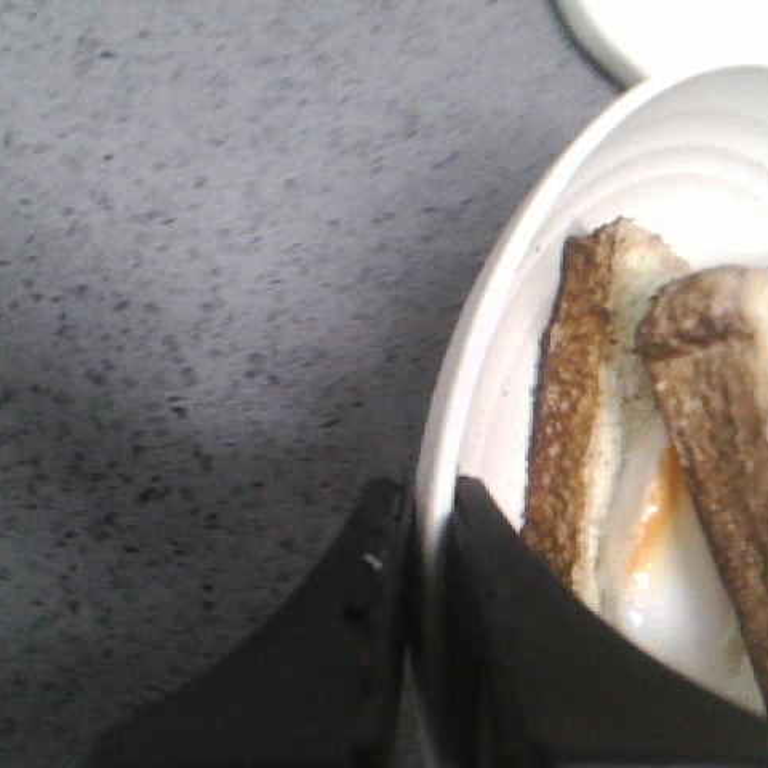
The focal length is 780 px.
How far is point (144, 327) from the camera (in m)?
0.158
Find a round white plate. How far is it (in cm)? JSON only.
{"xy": [746, 164], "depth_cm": 19.0}
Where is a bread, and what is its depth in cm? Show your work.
Position in the image: (592, 399)
Edge pixels: (536, 398), (646, 420)
Size in the image = sqrt((646 - 536)**2 + (420 - 398)**2) = 112 px
Real size ~ 2.4 cm
Depth = focal length * real size / size in the image = 780 * 2.4 / 112 = 16.7 cm
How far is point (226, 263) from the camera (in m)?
0.169
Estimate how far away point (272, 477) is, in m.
0.169
